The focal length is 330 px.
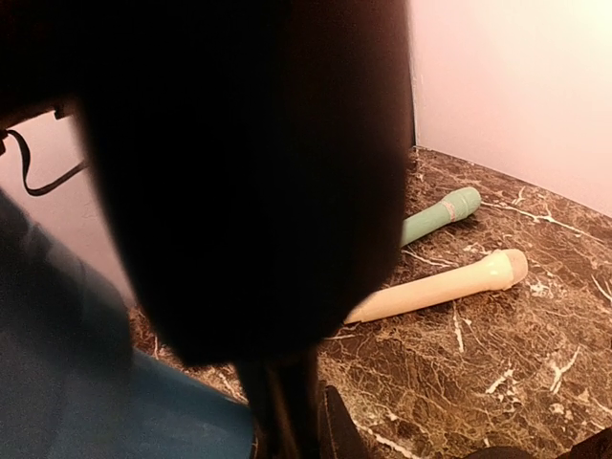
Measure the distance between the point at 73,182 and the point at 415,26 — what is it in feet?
2.287

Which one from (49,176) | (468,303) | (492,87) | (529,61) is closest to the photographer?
(468,303)

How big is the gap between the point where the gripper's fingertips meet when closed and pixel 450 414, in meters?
0.243

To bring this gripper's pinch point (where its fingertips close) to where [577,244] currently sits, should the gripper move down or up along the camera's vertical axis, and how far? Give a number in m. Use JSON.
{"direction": "up", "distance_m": 0.031}

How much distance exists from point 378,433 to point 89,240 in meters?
0.471

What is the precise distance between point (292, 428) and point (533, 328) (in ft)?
1.172

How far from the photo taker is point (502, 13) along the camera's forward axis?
0.402 m

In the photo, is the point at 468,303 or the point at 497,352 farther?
the point at 468,303

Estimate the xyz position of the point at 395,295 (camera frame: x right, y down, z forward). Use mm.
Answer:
(110, 72, 351)

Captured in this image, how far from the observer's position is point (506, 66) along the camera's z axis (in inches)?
17.92

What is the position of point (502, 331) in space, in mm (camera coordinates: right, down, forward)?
(227, 112, 302)

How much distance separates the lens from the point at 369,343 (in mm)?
339

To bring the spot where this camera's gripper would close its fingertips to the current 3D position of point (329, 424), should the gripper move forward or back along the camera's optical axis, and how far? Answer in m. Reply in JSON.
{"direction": "back", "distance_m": 0.026}

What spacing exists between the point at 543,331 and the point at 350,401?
230 millimetres

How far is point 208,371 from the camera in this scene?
1.147 feet

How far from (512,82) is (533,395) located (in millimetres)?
509

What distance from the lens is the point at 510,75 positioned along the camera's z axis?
1.499 ft

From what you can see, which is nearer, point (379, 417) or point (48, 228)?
point (379, 417)

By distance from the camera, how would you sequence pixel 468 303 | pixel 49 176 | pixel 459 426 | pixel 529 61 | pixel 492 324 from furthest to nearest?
1. pixel 529 61
2. pixel 49 176
3. pixel 468 303
4. pixel 492 324
5. pixel 459 426

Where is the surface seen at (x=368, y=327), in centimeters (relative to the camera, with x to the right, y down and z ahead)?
(8.1, 11.0, 35.7)

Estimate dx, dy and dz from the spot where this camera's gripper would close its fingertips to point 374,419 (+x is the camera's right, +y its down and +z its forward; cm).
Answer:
(7.2, 12.6, 17.4)

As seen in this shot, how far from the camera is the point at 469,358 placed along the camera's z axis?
11.43 inches

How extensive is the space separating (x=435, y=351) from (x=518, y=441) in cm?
13.3

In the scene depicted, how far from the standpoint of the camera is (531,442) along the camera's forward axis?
0.655 feet

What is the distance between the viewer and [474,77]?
52.4 centimetres

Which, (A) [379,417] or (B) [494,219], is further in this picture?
(B) [494,219]

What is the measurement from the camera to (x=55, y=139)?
0.361 m
